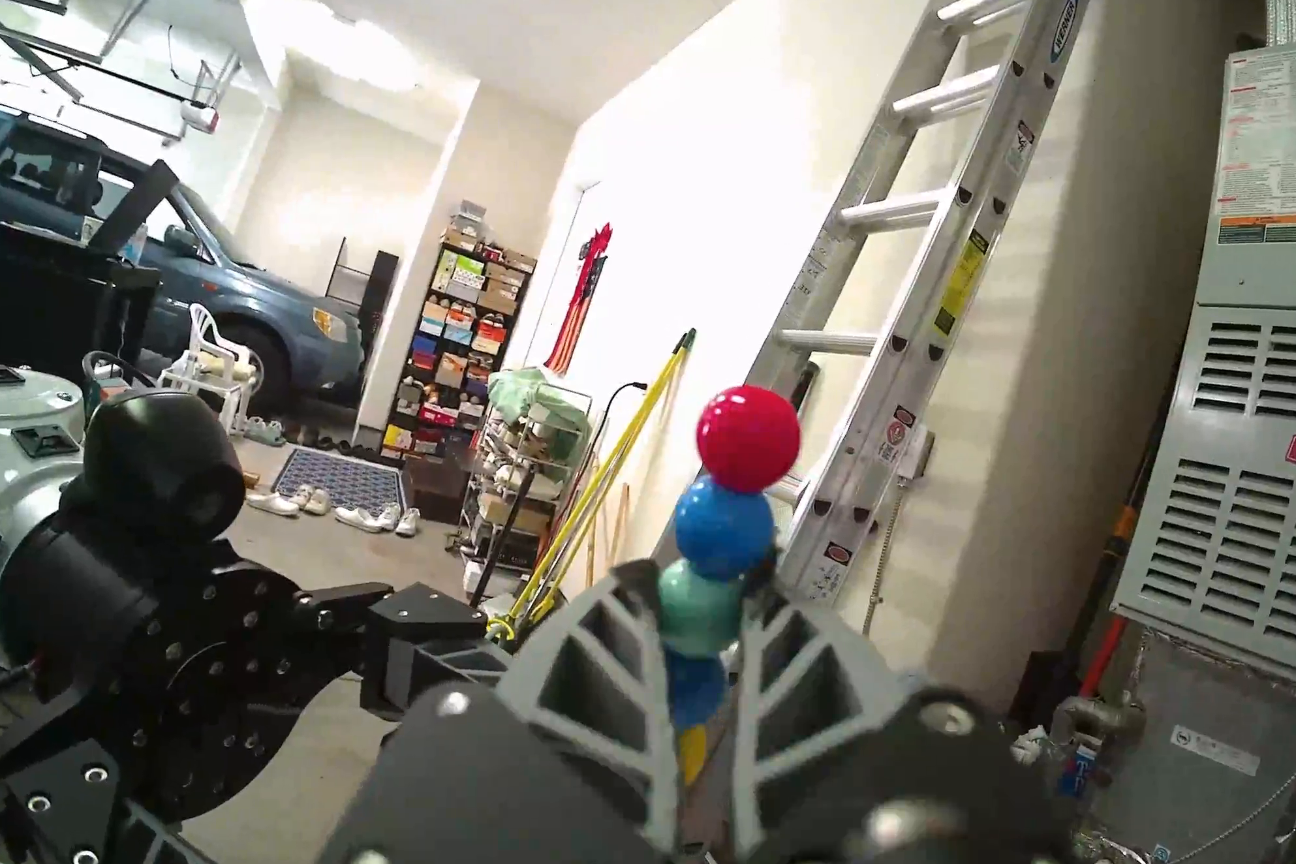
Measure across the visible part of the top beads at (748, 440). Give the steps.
Real size ≈ 1.6 cm
Endpoints: (700, 416), (794, 463)
Size in pixels = √((794 − 700)² + (463 − 416)²) = 105 px
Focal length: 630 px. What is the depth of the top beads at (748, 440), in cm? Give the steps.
Distance from the camera = focal length × real size / size in pixels = 630 × 1.6 / 105 = 9.6 cm
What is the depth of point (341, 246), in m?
5.956
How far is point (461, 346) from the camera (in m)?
5.173
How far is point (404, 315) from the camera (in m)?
5.086
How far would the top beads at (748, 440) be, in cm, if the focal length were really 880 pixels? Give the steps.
Distance from the camera = focal length × real size / size in pixels = 880 × 1.6 / 105 = 13.4 cm
